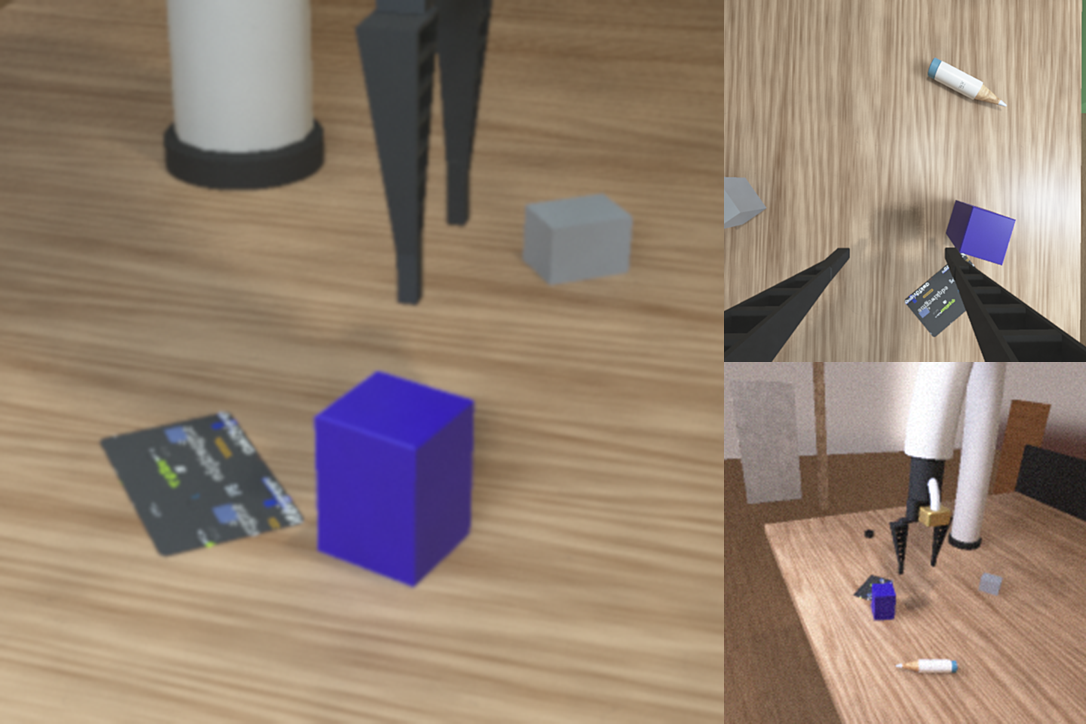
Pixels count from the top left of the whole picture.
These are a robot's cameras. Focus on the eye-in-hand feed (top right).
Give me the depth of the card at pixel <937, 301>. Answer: 18.8 centimetres
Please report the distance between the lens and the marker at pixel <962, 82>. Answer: 17.4 centimetres
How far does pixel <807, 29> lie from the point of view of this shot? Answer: 20.1 centimetres
